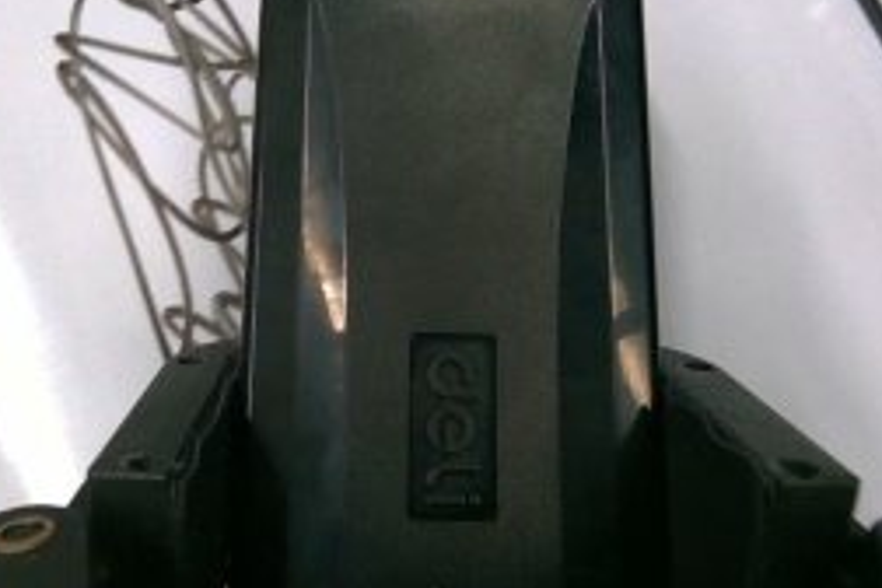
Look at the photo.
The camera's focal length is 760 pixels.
Prompt: Along whichever side is longest, how long is the small logo? In cm, please. Roughly is fine.
Response: roughly 2 cm

